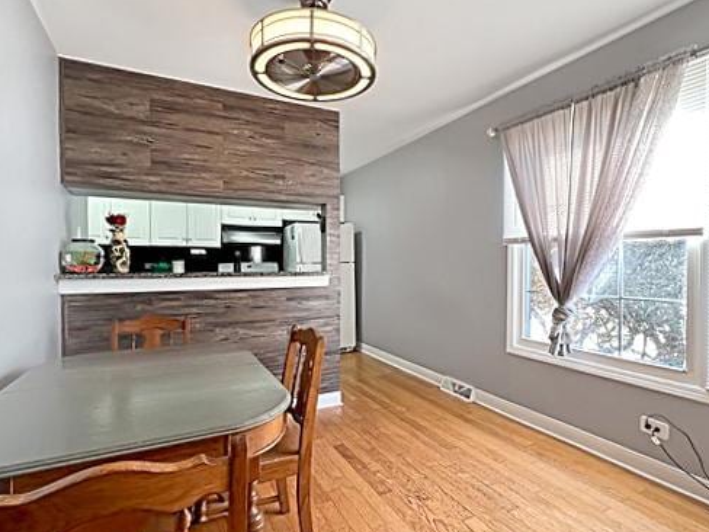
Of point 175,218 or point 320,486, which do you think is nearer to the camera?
point 320,486

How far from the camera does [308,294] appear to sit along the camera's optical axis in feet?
11.4

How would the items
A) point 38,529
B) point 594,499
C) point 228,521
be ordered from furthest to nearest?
1. point 594,499
2. point 228,521
3. point 38,529

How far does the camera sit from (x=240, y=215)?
4.43m

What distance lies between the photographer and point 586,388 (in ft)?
8.38

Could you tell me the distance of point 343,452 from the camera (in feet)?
8.47

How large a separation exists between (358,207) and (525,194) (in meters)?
3.12

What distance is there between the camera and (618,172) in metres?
2.28

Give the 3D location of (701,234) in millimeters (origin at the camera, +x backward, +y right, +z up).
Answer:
(-2033, 1699, 148)

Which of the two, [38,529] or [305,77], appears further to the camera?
[305,77]

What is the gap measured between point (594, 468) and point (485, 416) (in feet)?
3.05

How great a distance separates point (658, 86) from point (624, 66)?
0.34 metres

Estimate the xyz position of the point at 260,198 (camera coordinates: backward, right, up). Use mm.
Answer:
(-3324, -715, 506)

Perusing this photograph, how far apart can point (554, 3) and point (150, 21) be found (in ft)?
6.86

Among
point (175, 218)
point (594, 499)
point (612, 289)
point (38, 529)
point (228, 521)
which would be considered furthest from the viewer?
point (175, 218)

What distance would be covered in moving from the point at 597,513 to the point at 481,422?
118 cm

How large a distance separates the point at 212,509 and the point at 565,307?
7.46 feet

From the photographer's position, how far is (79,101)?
9.32 feet

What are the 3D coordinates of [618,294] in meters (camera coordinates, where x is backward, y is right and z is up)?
(-2.44, 1.56, -0.17)

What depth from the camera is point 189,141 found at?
311 centimetres

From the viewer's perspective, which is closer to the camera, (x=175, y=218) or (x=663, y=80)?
(x=663, y=80)

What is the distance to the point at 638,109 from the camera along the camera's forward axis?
222 cm

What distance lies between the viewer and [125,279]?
2869 millimetres
